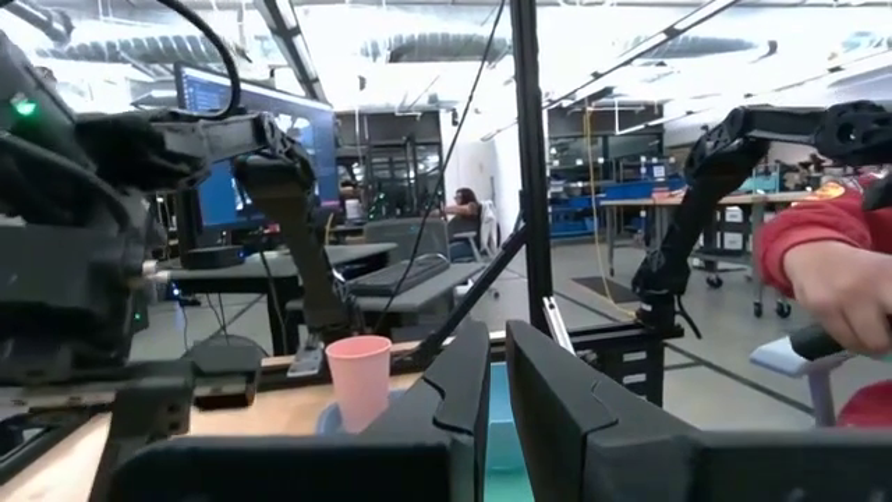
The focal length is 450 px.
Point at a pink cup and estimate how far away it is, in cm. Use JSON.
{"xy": [360, 405], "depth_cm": 56.4}
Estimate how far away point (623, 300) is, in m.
4.127
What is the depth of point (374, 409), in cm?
57.3
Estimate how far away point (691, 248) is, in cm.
81.3
